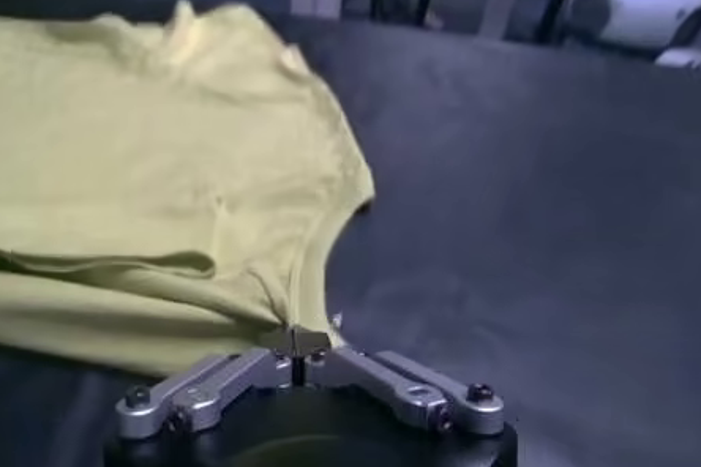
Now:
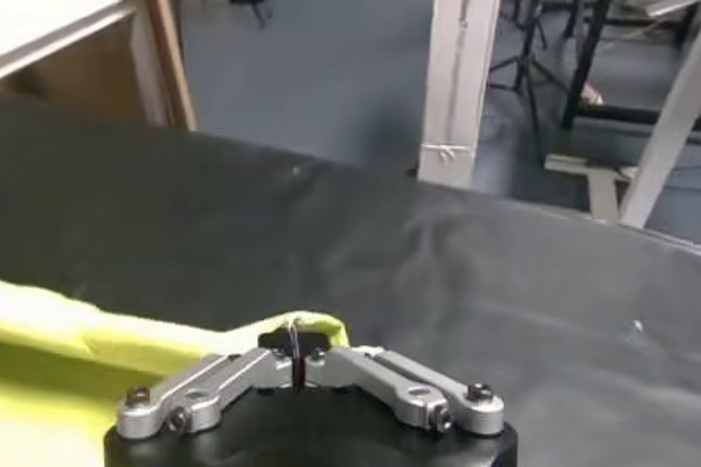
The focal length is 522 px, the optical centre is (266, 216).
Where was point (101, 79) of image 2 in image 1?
out of view
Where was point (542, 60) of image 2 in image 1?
out of view
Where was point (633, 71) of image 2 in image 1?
[466, 4]
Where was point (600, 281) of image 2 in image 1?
[422, 60]
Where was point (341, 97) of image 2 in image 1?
hidden
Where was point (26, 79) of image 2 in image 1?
out of view
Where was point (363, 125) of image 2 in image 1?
hidden
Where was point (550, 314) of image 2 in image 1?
[387, 79]
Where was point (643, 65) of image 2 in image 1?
out of view
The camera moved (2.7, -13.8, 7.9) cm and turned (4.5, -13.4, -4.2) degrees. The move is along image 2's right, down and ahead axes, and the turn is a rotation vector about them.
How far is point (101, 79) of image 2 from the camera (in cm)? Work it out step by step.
Match in image 1: out of view, so can't triangulate
Estimated depth ≈ 151.7 cm
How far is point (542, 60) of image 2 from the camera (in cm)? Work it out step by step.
Match in image 1: out of view, so can't triangulate
Estimated depth ≈ 250.4 cm
